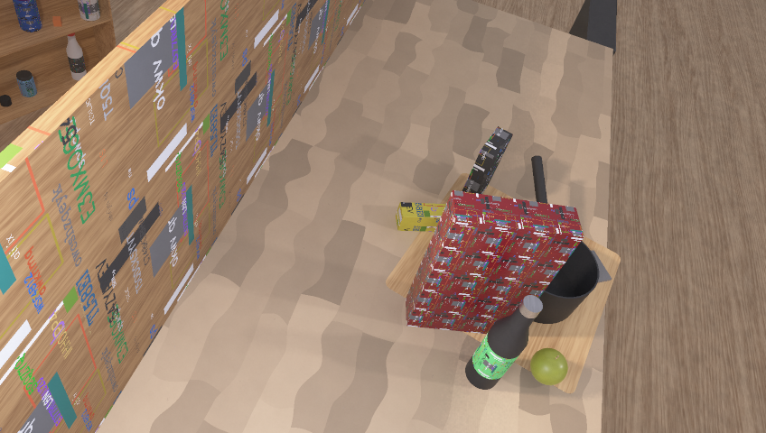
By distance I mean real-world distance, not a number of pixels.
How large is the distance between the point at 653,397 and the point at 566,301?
4.586 feet

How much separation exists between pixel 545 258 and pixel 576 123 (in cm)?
77.0

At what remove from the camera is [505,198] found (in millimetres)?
913

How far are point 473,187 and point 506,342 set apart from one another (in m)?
0.415

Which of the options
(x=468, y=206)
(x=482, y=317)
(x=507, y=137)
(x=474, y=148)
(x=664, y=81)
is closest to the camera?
(x=468, y=206)

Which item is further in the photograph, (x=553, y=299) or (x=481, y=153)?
(x=481, y=153)

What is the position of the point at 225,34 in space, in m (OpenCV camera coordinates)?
(-0.214, -0.247, 0.825)

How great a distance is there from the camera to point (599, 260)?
4.215 ft

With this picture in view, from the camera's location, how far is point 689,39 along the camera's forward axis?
408.3 cm

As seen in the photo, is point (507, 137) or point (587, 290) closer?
point (587, 290)

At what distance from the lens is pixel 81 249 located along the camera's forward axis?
2.115 feet

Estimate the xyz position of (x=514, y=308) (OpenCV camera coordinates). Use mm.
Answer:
(226, 160, 1049)

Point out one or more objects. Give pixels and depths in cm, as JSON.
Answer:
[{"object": "box", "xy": [488, 161], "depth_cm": 120.3}]

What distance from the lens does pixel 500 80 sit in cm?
164.6

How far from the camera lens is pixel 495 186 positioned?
1.375m

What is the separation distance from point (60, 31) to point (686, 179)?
2.936m

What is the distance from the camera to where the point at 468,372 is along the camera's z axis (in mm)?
1043

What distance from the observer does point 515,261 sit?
0.942 meters
